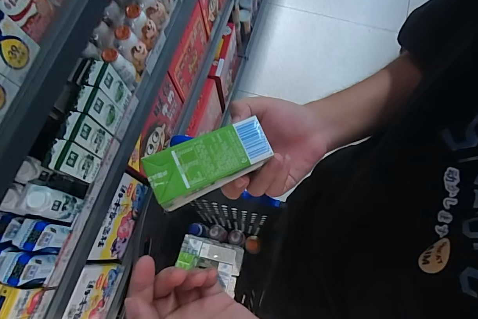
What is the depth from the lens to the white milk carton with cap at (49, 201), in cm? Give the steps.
Opposite edges: (20, 197), (79, 209)
Actual span across the view ≈ 11.0 cm
Span in pixels = √((79 - 20)² + (209 - 197)²) = 60 px
Focal length ≈ 300 px
Distance = focal length · actual span / span in pixels = 300 · 11.0 / 60 = 55.0 cm
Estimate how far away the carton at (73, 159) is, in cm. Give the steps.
Opposite edges: (50, 151), (98, 170)
Actual span across the view ≈ 9.7 cm
Span in pixels = √((98 - 50)² + (170 - 151)²) = 52 px
Distance = focal length · actual span / span in pixels = 300 · 9.7 / 52 = 56.0 cm
